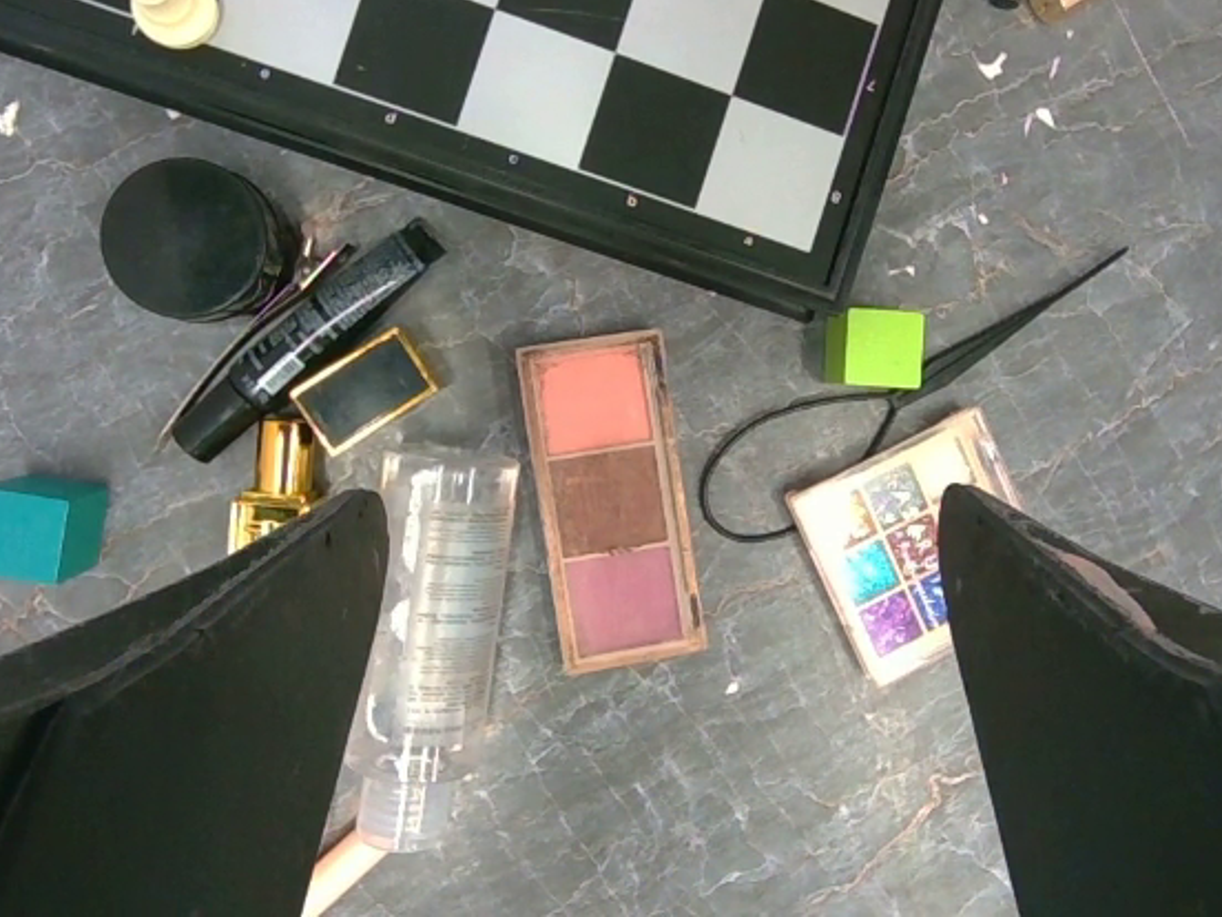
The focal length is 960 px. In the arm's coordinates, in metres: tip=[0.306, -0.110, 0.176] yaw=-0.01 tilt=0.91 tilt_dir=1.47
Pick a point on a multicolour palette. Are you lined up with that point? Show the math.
Multicolour palette: at (598, 417)
Going straight down, the gripper lands at: (610, 458)
Offset right in the picture ≈ -0.003 m
Offset up in the picture ≈ 0.013 m
Picture right, in the arm's axes = (cos(yaw), sin(yaw)) = (cos(-0.01), sin(-0.01)) = (1.000, -0.010)
Picture up, in the arm's axes = (-sin(yaw), cos(yaw)) = (0.010, 1.000)
Move = offset right × picture right + offset up × picture up = -0.003 × (1.000, -0.010) + 0.013 × (0.010, 1.000) = (-0.003, 0.013) m
Target = tip + move = (0.306, -0.110) + (-0.003, 0.013) = (0.303, -0.097) m
Distance to move = √((-0.003)² + 0.013²) = 0.013 m
Lined up (within 0.02 m)? 0.013 < 0.02, so yes
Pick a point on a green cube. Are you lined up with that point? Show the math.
Green cube: at (38, 519)
Going straight down, the gripper lands at: (610, 458)
Offset right in the picture ≈ -0.163 m
Offset up in the picture ≈ -0.015 m
Picture right, in the arm's axes = (cos(yaw), sin(yaw)) = (cos(-0.01), sin(-0.01)) = (1.000, -0.010)
Picture up, in the arm's axes = (-sin(yaw), cos(yaw)) = (0.010, 1.000)
Move = offset right × picture right + offset up × picture up = -0.163 × (1.000, -0.010) + (-0.015) × (0.010, 1.000) = (-0.163, -0.013) m
Target = tip + move = (0.306, -0.110) + (-0.163, -0.013) = (0.143, -0.123) m
Distance to move = √((-0.163)² + (-0.013)²) = 0.164 m
Lined up (within 0.02 m)? 0.164 ≥ 0.02, so no
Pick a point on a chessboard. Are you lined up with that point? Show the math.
Chessboard: at (594, 40)
Going straight down, the gripper lands at: (610, 458)
Offset right in the picture ≈ -0.005 m
Offset up in the picture ≈ 0.120 m
Picture right, in the arm's axes = (cos(yaw), sin(yaw)) = (cos(-0.01), sin(-0.01)) = (1.000, -0.010)
Picture up, in the arm's axes = (-sin(yaw), cos(yaw)) = (0.010, 1.000)
Move = offset right × picture right + offset up × picture up = -0.005 × (1.000, -0.010) + 0.120 × (0.010, 1.000) = (-0.004, 0.120) m
Target = tip + move = (0.306, -0.110) + (-0.004, 0.120) = (0.302, 0.010) m
Distance to move = √((-0.004)² + 0.120²) = 0.120 m
Lined up (within 0.02 m)? 0.120 ≥ 0.02, so no
